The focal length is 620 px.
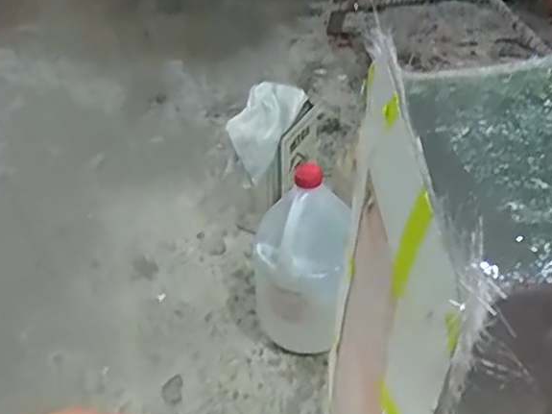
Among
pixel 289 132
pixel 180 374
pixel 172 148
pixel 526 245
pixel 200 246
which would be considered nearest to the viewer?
pixel 526 245

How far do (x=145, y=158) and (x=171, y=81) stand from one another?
0.319m

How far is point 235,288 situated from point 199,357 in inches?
6.35

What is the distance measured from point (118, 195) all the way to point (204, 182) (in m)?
0.191

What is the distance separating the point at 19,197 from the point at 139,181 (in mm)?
256

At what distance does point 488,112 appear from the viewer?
0.356 m

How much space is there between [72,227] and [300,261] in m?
0.595

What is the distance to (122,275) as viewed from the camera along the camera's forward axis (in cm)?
112.7

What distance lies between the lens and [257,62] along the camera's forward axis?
1876 mm

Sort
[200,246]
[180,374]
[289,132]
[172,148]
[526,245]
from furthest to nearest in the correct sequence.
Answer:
1. [172,148]
2. [200,246]
3. [289,132]
4. [180,374]
5. [526,245]

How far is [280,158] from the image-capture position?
3.634ft

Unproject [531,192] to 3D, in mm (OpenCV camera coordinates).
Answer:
(135, -8, 325)

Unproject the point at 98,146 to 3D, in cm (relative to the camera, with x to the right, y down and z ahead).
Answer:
(-41.3, -14.1, 143.7)

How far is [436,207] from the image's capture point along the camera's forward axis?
0.264 metres

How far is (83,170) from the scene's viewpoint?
1.392 m

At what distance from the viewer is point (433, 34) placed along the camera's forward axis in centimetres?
190.1

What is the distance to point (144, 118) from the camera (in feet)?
5.133

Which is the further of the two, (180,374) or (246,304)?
(246,304)

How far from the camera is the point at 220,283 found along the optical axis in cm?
113.5

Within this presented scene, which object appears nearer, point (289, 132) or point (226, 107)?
point (289, 132)

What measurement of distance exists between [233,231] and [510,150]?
0.929m

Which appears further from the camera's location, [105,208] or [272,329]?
[105,208]

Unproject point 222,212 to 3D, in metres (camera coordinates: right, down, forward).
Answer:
(-0.113, 0.012, 1.291)
